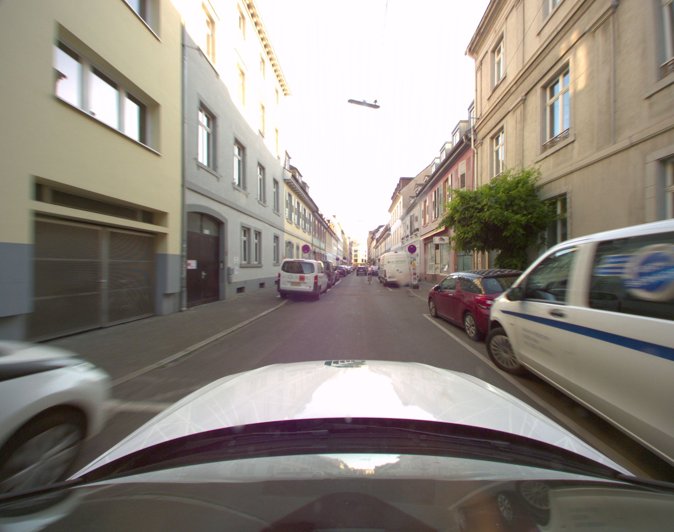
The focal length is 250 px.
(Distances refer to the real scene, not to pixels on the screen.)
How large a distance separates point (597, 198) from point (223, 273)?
12.3m

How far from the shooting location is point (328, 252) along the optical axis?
4563 cm

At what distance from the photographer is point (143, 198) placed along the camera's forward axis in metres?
6.48

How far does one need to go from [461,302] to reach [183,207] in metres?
8.47

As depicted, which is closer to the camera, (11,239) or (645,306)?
(645,306)

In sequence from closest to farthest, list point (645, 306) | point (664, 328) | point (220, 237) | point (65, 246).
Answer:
point (664, 328) < point (645, 306) < point (65, 246) < point (220, 237)

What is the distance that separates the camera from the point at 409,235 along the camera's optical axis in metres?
30.0

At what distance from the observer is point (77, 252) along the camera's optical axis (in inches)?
205

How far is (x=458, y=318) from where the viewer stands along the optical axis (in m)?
6.08

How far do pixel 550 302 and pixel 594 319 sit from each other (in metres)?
0.56

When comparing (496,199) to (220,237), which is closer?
(496,199)

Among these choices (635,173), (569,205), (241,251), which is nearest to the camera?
(635,173)

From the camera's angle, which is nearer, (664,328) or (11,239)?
(664,328)

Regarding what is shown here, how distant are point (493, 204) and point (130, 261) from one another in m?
10.3

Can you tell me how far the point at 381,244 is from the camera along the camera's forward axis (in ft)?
224

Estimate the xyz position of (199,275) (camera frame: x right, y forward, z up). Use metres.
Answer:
(-5.27, 9.34, -0.41)

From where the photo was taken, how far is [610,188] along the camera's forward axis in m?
5.91

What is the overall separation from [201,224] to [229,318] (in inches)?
158

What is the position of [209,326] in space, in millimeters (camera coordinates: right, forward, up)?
(-3424, 6541, -1596)

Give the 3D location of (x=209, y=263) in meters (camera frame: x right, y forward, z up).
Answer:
(-5.19, 9.88, 0.04)

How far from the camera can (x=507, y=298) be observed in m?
3.25

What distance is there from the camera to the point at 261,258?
14.6 meters

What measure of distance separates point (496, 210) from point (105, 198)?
10094 mm
